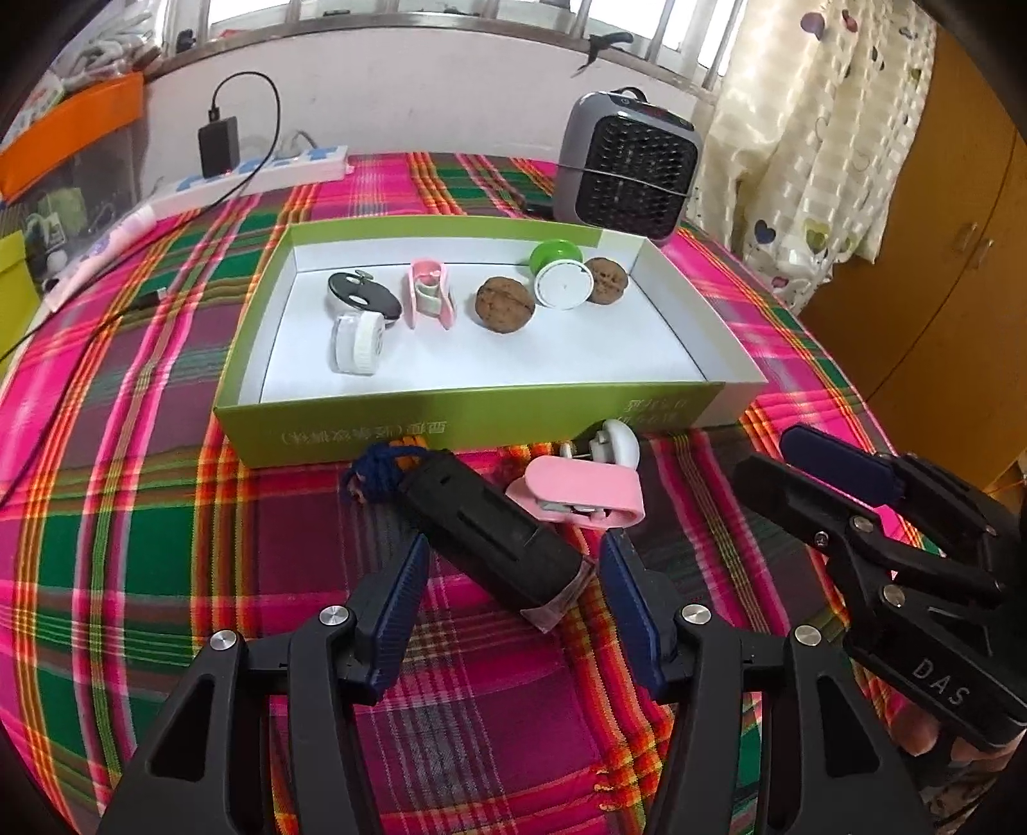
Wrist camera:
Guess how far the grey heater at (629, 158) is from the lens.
241 millimetres
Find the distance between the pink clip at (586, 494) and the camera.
129 millimetres
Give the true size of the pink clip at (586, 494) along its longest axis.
47 millimetres
